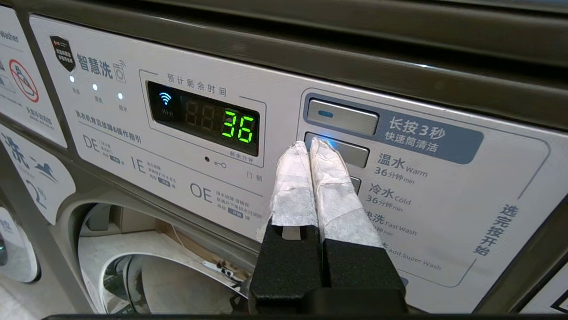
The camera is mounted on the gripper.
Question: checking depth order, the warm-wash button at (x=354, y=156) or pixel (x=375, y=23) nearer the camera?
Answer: Pixel (x=375, y=23).

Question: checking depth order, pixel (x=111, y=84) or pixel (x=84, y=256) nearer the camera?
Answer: Pixel (x=111, y=84).

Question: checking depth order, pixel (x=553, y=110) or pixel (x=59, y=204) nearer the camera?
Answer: Pixel (x=553, y=110).

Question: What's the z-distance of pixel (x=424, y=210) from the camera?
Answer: 123 millimetres.

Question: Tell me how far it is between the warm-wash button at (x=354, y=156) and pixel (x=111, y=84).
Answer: 150 millimetres.

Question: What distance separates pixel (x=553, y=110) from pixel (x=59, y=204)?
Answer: 430 millimetres.

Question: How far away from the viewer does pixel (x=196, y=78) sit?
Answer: 139 millimetres.

